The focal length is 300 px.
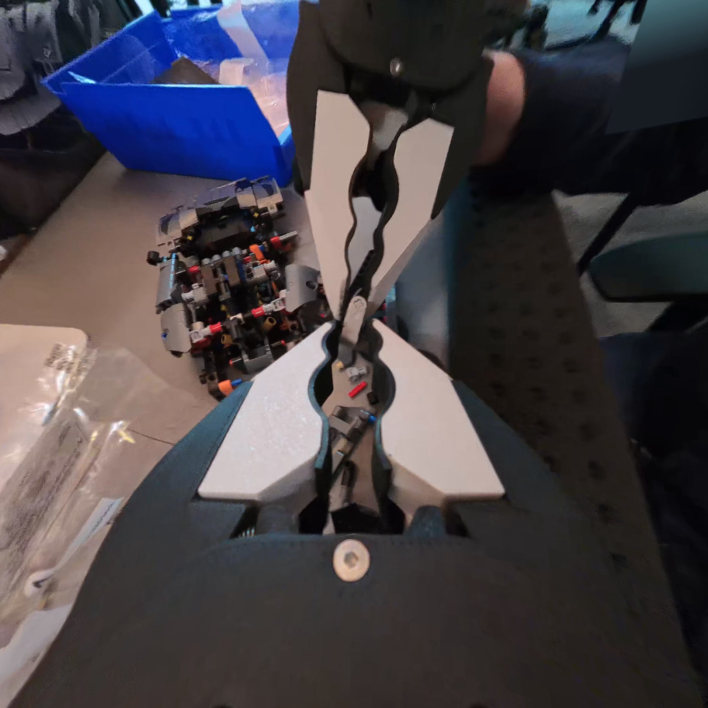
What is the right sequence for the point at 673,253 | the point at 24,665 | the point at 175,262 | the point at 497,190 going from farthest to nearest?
the point at 673,253 → the point at 497,190 → the point at 175,262 → the point at 24,665

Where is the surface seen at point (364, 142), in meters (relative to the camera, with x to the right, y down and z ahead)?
(0.005, -0.096, 0.135)

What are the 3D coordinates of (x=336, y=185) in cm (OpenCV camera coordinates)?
(-0.8, -7.8, 13.8)

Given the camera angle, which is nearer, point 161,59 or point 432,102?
point 432,102

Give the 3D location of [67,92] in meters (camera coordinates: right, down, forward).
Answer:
(-0.321, -0.293, 0.333)

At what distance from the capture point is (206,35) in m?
0.405

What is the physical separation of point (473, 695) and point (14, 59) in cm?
64.6

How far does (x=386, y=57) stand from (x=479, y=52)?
0.042 meters

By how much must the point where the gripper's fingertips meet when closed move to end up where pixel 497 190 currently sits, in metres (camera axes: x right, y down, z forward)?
(0.136, -0.140, 0.130)

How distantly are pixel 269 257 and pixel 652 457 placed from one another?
388mm

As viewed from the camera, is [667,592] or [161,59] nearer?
[667,592]

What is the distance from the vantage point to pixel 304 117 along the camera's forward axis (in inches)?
5.15

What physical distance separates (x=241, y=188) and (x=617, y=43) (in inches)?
12.97

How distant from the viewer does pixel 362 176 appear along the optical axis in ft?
0.555

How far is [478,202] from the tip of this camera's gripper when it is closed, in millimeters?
213

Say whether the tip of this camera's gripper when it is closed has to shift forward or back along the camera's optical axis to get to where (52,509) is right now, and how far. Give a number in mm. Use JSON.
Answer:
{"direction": "forward", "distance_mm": 61}

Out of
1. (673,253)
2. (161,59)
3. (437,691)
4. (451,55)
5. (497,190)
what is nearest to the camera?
(437,691)

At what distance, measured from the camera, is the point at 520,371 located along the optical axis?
0.197m

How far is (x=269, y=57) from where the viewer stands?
0.400 metres

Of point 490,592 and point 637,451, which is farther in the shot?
point 637,451

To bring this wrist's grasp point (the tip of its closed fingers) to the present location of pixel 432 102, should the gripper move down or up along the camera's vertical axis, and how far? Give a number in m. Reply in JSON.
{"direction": "up", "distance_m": 0.102}

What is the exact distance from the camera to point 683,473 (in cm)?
20.0

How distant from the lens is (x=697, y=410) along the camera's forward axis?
20.8 centimetres

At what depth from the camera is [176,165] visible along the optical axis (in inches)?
15.12

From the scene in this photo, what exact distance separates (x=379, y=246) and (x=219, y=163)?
0.323 metres

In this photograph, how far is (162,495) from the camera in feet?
0.206

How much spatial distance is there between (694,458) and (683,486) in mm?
23
